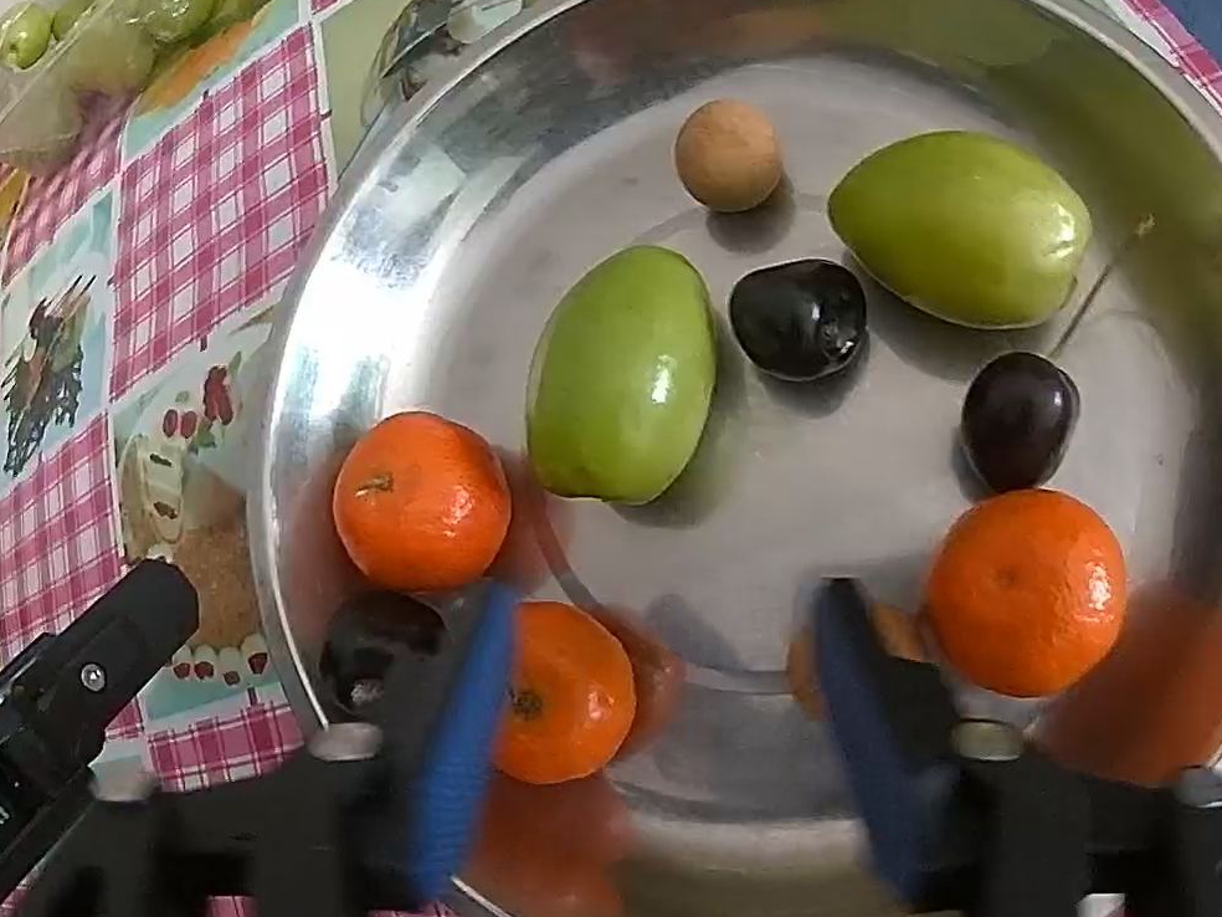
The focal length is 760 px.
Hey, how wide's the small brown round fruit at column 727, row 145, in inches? It's about 1in across.
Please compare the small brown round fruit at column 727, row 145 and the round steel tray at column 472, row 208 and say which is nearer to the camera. Looks like the small brown round fruit.
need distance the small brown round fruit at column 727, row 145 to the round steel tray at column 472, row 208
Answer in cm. About 7cm.
